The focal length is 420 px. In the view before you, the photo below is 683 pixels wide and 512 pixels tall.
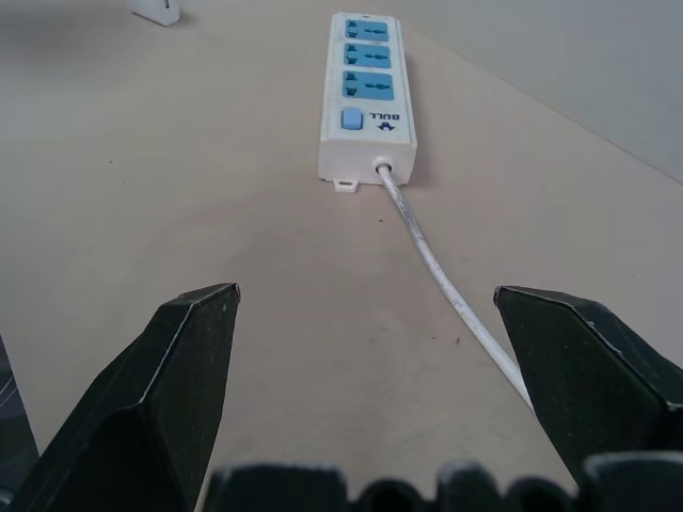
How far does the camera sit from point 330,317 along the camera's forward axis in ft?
0.725

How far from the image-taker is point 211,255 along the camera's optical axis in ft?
0.782

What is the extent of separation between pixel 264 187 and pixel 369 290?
102 millimetres

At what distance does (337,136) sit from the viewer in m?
0.260

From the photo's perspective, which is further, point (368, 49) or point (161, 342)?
point (368, 49)

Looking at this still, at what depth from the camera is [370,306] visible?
0.752 feet

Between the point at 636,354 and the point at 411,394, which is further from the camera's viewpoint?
the point at 411,394

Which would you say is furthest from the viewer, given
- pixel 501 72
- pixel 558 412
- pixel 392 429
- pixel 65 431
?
pixel 501 72

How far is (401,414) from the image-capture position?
0.193m

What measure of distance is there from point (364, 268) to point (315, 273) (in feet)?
0.096

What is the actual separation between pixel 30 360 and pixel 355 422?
0.152m

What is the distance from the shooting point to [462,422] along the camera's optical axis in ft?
0.638

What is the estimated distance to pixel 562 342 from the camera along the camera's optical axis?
0.252 feet

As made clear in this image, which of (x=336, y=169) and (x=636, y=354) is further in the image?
(x=336, y=169)

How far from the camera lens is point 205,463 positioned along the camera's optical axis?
0.076 meters

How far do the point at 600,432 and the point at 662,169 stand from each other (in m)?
0.386

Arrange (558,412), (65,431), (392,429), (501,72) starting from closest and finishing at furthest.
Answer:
(65,431) → (558,412) → (392,429) → (501,72)

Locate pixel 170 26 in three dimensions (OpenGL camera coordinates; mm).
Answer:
(-163, 226, -410)

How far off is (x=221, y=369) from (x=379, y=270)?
16.6 centimetres

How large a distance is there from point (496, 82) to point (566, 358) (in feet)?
1.337

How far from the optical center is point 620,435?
0.064 meters

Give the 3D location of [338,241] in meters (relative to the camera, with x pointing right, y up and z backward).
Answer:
(0.002, 0.009, -0.257)

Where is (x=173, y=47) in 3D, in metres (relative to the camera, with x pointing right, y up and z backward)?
(-0.150, 0.193, -0.386)
